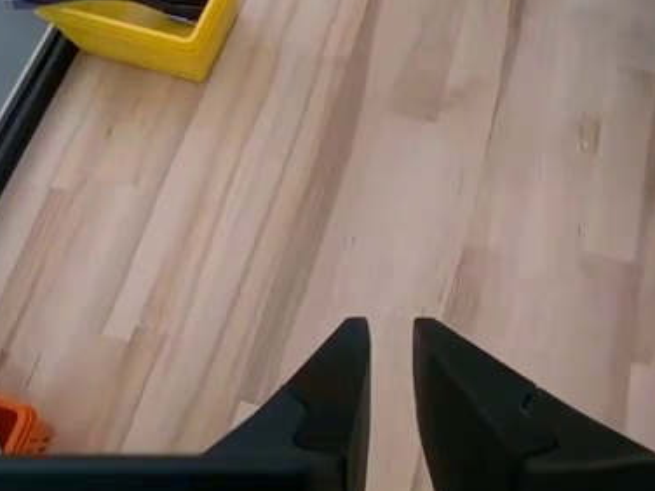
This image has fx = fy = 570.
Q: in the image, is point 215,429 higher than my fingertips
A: no
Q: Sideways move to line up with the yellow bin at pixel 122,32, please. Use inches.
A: 7.6 to the left
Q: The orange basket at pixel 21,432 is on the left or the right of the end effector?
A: left
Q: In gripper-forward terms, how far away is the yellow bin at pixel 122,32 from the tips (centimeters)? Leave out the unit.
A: 39.6
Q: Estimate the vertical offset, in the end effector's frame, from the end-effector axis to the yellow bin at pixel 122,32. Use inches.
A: 2.6 up
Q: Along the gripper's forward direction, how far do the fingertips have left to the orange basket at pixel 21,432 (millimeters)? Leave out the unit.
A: 187
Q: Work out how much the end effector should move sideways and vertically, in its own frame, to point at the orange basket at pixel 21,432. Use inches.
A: 8.2 to the left, 6.6 down
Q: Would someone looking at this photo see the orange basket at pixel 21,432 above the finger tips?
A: no
